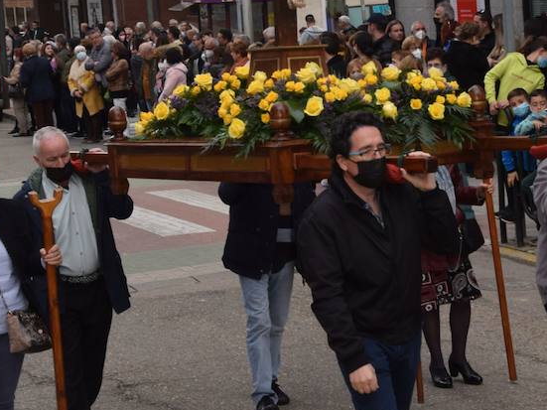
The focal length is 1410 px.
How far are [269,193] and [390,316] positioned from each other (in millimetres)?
2256

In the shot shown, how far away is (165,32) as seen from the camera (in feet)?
88.1

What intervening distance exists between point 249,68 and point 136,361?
264 centimetres

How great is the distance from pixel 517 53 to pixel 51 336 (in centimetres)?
726

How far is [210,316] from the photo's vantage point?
10.9 m

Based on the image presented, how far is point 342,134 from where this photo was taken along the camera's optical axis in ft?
19.2

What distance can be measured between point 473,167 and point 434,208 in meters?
1.73

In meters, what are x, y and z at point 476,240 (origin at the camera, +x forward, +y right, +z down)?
(7.69, 1.11, 0.20)

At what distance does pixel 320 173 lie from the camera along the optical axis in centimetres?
687

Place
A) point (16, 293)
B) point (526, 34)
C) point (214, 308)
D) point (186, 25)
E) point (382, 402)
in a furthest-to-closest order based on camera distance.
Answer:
1. point (186, 25)
2. point (526, 34)
3. point (214, 308)
4. point (16, 293)
5. point (382, 402)

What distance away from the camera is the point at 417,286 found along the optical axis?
19.7 feet

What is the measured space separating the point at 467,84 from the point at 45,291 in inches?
345

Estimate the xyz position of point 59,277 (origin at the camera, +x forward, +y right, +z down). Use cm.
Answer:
(738, -110, 37)

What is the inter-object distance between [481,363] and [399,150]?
2382 mm

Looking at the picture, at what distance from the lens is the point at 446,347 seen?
9260 millimetres

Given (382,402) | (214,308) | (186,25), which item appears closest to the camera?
(382,402)

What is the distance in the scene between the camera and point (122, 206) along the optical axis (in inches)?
298

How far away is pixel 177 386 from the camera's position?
8.95 metres

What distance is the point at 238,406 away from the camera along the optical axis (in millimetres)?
8429

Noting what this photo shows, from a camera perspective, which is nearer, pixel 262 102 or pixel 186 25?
pixel 262 102

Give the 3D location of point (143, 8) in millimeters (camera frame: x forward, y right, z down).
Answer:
(41923, -3863, -5844)

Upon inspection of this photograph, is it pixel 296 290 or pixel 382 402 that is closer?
pixel 382 402

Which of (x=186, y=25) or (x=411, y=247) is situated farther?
(x=186, y=25)
